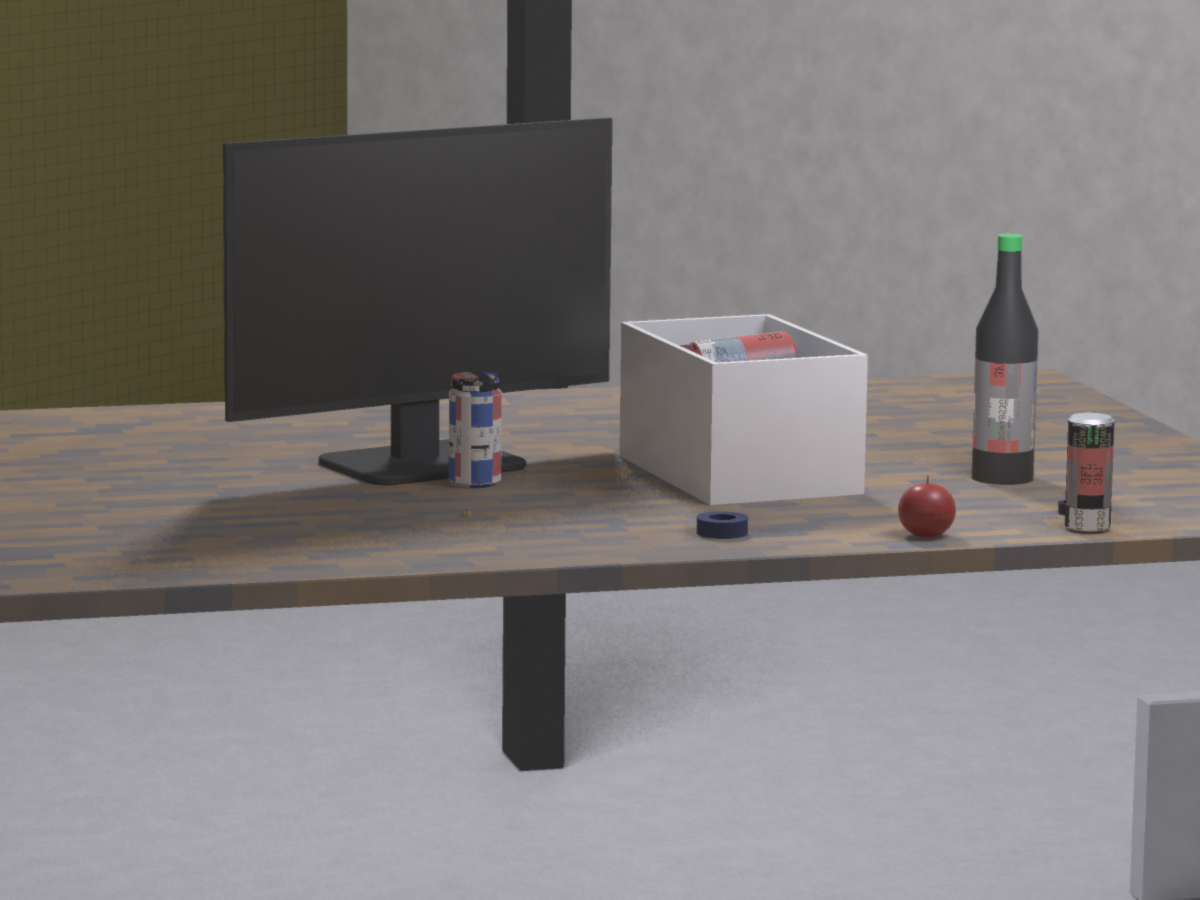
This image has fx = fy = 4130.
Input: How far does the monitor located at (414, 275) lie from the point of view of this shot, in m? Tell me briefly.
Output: 5.04 m or so.
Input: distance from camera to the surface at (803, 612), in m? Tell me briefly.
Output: Looks like 7.88 m.
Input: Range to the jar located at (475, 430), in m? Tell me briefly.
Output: Approximately 4.95 m.
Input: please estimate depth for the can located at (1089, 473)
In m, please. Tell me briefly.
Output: It's roughly 4.75 m from the lens.
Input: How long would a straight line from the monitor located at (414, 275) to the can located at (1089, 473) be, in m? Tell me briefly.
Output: 0.88 m or so.
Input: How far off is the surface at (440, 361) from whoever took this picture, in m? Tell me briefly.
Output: Around 5.08 m.
